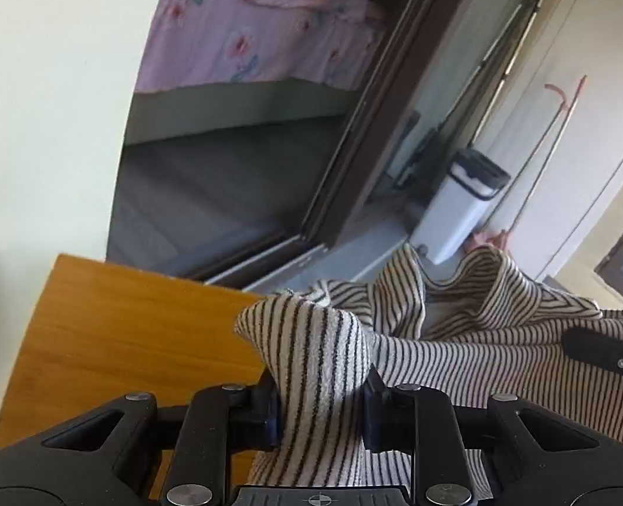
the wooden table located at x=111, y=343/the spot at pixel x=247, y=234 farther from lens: The spot at pixel x=247, y=234
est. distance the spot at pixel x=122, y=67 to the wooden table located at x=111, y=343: 173 mm
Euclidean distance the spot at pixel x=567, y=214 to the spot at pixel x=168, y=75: 1542 mm
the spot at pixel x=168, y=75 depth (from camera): 1101 mm
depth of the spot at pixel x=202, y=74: 1201 mm
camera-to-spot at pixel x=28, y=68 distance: 191 mm
